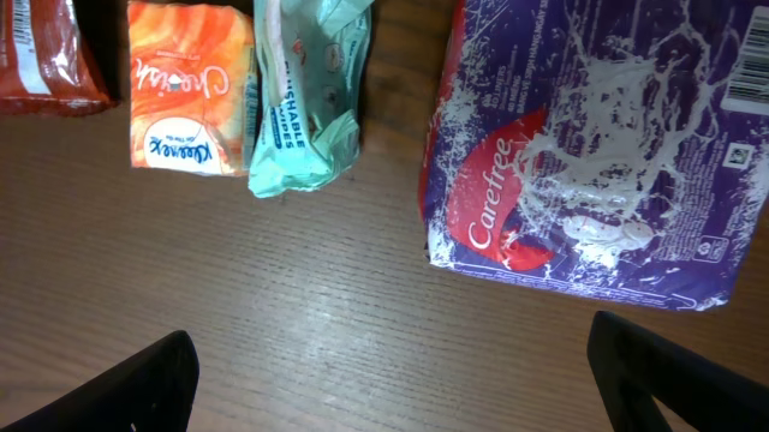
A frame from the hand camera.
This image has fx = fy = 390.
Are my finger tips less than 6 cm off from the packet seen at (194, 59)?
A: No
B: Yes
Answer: A
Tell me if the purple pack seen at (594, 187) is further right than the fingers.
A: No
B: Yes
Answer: B
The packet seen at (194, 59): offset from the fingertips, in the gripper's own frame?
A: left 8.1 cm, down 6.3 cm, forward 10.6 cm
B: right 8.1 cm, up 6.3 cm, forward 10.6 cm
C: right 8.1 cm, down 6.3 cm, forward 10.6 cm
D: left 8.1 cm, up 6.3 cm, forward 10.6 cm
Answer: D
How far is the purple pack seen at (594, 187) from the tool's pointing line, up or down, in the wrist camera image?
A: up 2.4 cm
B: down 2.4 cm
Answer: A
